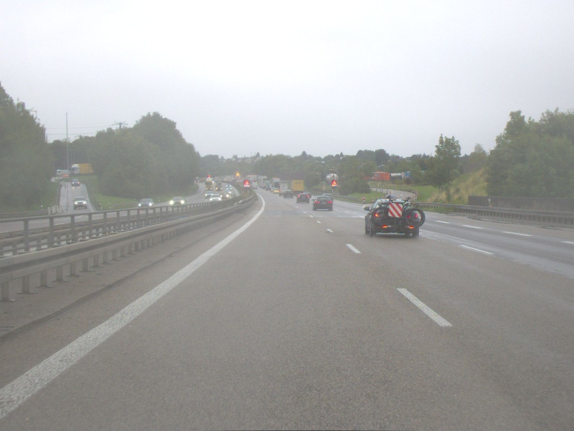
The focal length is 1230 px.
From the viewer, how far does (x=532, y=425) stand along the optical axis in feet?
28.1

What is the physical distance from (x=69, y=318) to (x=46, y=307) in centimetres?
127

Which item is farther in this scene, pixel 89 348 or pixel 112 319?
pixel 112 319

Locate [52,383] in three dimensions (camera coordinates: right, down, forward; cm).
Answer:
(-196, 139, 1028)

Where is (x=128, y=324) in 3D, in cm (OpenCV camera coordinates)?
(-196, 134, 1524)

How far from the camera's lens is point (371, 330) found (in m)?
14.6

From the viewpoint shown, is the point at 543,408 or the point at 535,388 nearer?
the point at 543,408

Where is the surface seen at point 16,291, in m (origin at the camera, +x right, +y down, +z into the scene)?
(-3.65, 1.02, 16.64)

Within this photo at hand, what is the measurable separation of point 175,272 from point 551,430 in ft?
58.5

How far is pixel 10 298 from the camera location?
55.4 feet

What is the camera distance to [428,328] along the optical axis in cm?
1500

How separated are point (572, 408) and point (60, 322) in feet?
24.6

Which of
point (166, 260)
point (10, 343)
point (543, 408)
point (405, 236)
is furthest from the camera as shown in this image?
point (405, 236)

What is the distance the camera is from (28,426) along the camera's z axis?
834 centimetres

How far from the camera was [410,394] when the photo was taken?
966 centimetres

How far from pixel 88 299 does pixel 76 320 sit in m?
2.62

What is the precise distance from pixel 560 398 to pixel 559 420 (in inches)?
42.4

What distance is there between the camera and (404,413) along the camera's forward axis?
9.00 m

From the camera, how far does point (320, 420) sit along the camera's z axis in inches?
339

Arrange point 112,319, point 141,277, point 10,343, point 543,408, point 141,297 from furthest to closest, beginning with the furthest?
point 141,277
point 141,297
point 112,319
point 10,343
point 543,408

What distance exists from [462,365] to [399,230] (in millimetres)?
32118

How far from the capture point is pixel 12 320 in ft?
49.6

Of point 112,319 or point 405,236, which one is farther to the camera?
point 405,236
